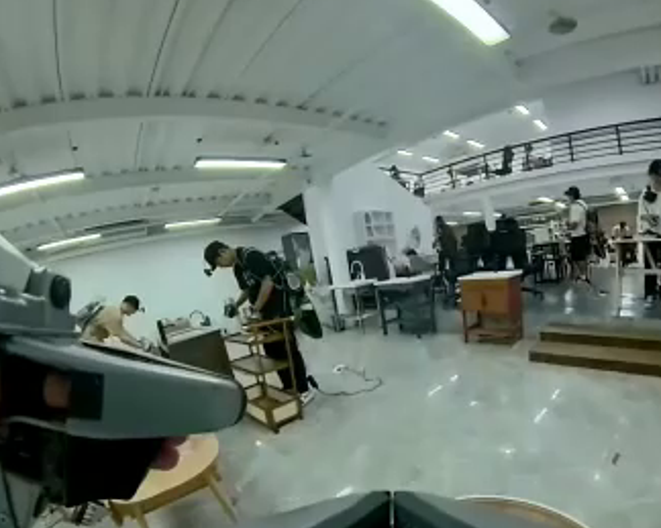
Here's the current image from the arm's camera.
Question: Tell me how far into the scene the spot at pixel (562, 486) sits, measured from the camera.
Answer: Approximately 0.85 metres.

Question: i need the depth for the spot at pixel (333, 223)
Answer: Approximately 5.26 metres.

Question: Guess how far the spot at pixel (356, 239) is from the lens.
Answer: Approximately 5.35 metres.

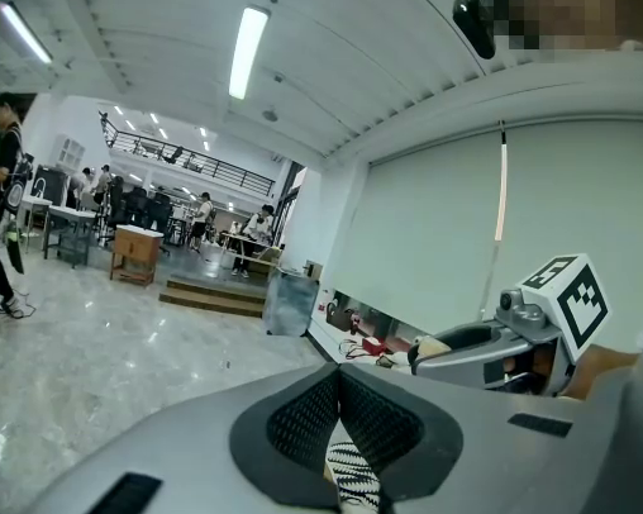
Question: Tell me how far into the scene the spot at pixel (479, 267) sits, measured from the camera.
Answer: Approximately 1.09 metres.

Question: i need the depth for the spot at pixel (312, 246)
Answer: Approximately 2.95 metres.

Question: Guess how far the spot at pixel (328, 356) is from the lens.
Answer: Approximately 1.91 metres.

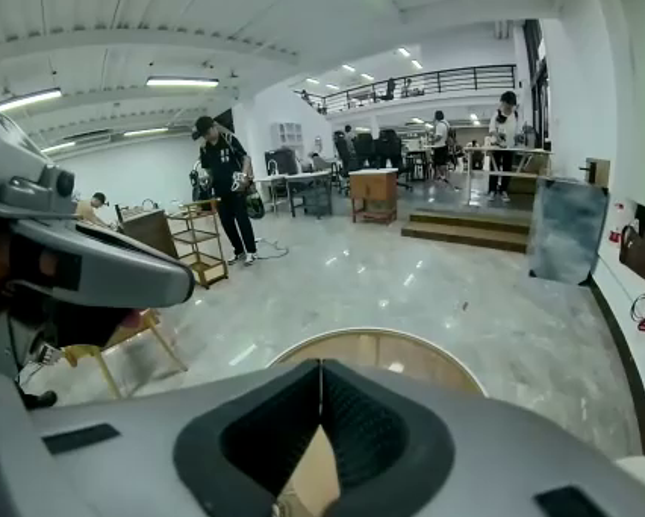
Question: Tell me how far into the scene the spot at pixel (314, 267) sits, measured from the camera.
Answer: Approximately 2.17 metres.

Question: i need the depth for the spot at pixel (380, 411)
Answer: Approximately 0.07 metres.

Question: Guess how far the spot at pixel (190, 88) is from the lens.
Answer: Approximately 3.29 metres.

